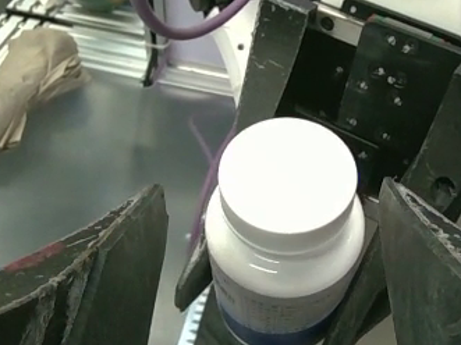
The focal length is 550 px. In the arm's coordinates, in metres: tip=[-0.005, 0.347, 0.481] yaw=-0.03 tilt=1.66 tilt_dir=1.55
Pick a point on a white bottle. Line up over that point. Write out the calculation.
White bottle: at (283, 220)
Where the gripper would land: (274, 195)
Error right in the picture ≈ 0.002 m
Error up in the picture ≈ -0.008 m
Picture right, in the arm's axes = (cos(yaw), sin(yaw)) = (cos(-0.03), sin(-0.03)) = (1.000, -0.030)
Picture up, in the arm's axes = (-sin(yaw), cos(yaw)) = (0.030, 1.000)
Move = error right × picture right + error up × picture up = 0.002 × (1.000, -0.030) + (-0.008) × (0.030, 1.000) = (0.002, -0.008) m
Target = tip + move = (-0.005, 0.347) + (0.002, -0.008) = (-0.003, 0.339) m
Distance to move = √(0.002² + (-0.008)²) = 0.008 m
Lined up to begin with (within 0.02 m)? 0.008 < 0.02, so yes
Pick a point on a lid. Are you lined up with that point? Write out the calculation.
Lid: at (286, 173)
Where the gripper would land: (274, 195)
Error right in the picture ≈ 0.003 m
Error up in the picture ≈ 0.007 m
Picture right, in the arm's axes = (cos(yaw), sin(yaw)) = (cos(-0.03), sin(-0.03)) = (1.000, -0.030)
Picture up, in the arm's axes = (-sin(yaw), cos(yaw)) = (0.030, 1.000)
Move = error right × picture right + error up × picture up = 0.003 × (1.000, -0.030) + 0.007 × (0.030, 1.000) = (0.003, 0.007) m
Target = tip + move = (-0.005, 0.347) + (0.003, 0.007) = (-0.002, 0.354) m
Distance to move = √(0.003² + 0.007²) = 0.008 m
Lined up (within 0.02 m)? 0.008 < 0.02, so yes
